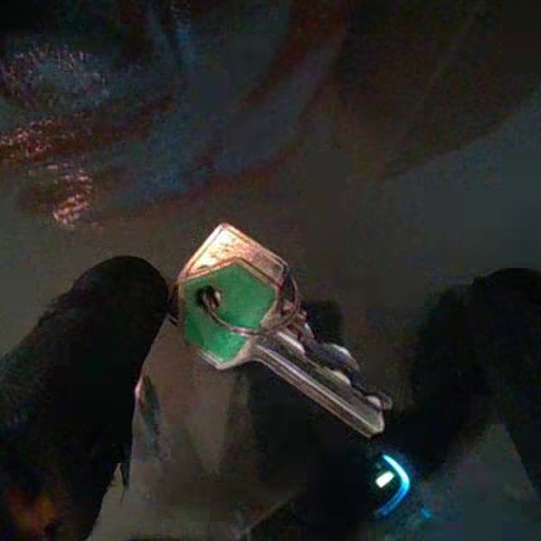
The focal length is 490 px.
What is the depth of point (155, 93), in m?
0.13
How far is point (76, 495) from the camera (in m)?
0.07
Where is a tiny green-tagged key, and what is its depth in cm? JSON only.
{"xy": [241, 314], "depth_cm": 10.4}
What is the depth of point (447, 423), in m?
0.12
